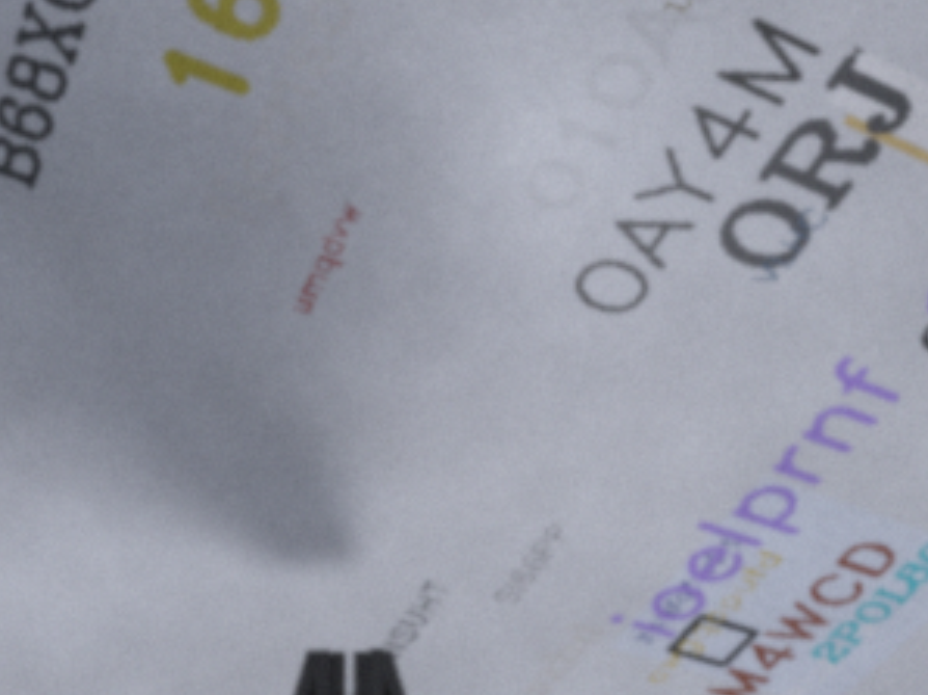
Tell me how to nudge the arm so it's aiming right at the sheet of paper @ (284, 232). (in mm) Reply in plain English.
Slide 7 mm left and 53 mm up.
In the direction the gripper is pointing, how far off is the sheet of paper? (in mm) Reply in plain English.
About 13 mm along the axis.
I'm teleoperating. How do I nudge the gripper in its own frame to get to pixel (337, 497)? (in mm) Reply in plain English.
Pixel (337, 497) is 1 mm left, 15 mm up and 14 mm forward.
